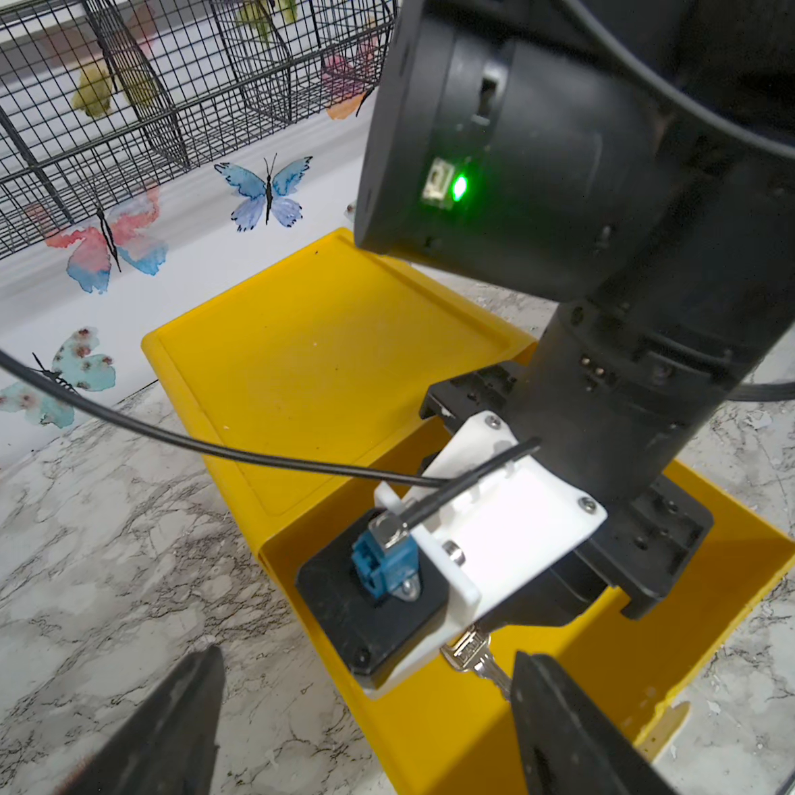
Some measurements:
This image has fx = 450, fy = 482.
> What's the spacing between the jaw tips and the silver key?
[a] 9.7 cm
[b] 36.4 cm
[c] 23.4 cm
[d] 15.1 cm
a
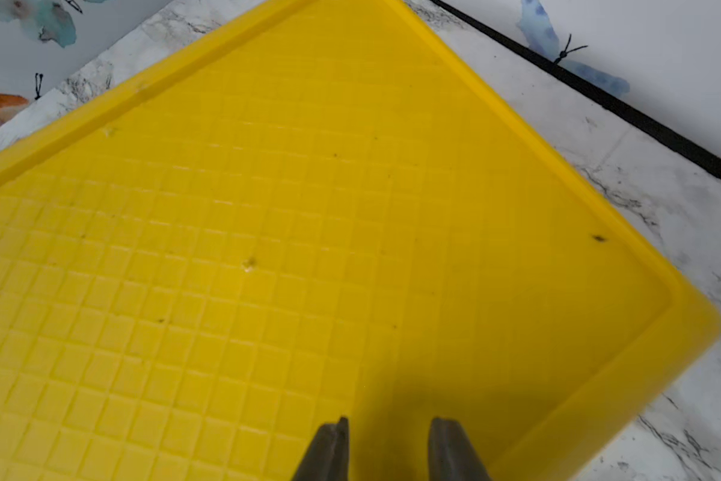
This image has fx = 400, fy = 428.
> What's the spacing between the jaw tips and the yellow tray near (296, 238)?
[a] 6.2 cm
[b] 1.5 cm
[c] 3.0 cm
a
